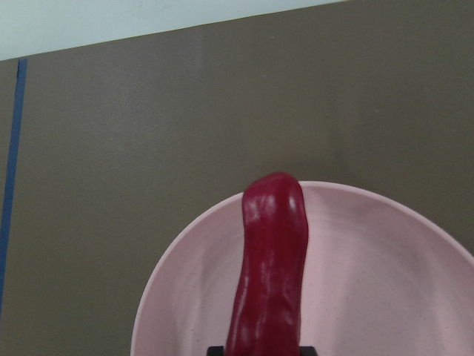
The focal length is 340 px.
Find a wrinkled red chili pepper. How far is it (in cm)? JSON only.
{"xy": [265, 322], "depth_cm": 13.7}
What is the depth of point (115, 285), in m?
0.25
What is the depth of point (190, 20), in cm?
37.9
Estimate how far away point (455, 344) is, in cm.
17.4
